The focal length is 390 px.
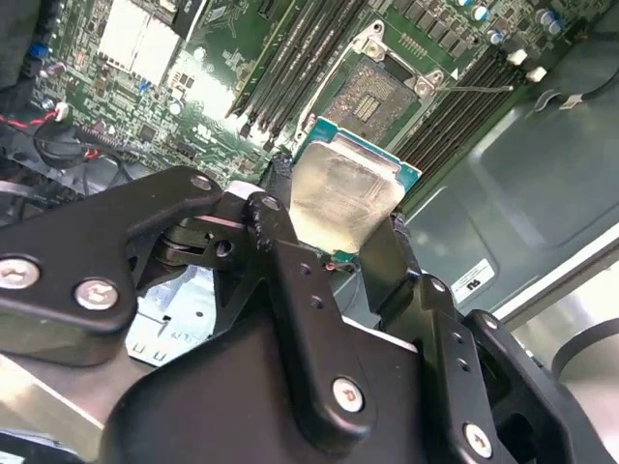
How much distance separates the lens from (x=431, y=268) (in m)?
0.283

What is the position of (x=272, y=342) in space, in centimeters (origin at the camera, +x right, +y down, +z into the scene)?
(-0.7, 2.1, 7.2)

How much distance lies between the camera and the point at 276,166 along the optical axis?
13.7cm

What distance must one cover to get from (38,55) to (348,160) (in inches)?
10.22

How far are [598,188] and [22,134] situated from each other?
383mm

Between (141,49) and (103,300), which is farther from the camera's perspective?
(141,49)

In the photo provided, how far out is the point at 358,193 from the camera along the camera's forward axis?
5.66 inches

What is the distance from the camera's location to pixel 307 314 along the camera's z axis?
0.073 meters

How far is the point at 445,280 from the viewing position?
0.264m

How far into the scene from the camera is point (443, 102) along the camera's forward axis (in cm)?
28.5

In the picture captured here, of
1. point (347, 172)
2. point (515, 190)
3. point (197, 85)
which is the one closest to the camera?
point (347, 172)

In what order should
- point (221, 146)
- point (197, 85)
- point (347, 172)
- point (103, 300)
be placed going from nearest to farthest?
point (103, 300) → point (347, 172) → point (197, 85) → point (221, 146)

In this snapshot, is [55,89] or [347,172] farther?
[55,89]

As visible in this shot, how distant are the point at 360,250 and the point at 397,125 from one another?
0.557 feet

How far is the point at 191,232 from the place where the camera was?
100 millimetres

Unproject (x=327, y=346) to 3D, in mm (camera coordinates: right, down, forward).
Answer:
(4, 21, 68)

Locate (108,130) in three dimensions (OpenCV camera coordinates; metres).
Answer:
(-0.158, -0.080, 0.303)

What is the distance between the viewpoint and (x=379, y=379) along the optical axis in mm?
76

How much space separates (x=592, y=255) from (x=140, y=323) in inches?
12.19

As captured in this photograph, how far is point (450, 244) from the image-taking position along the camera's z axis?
0.278m

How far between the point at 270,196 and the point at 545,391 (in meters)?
0.088

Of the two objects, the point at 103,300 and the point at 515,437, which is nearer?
the point at 103,300

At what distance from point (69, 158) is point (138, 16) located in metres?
0.126
